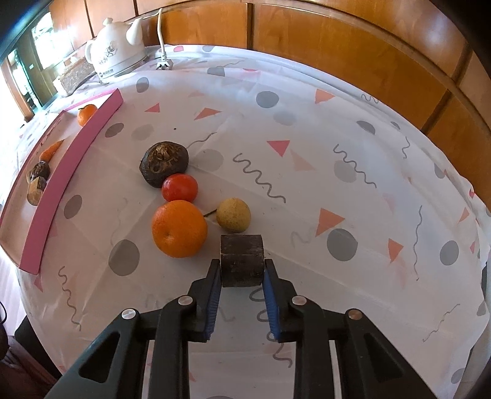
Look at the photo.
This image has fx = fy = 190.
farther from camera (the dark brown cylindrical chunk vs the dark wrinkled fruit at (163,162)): the dark wrinkled fruit
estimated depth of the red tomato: 14.5 cm
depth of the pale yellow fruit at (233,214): 13.9 cm
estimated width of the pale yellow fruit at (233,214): 2.8 cm
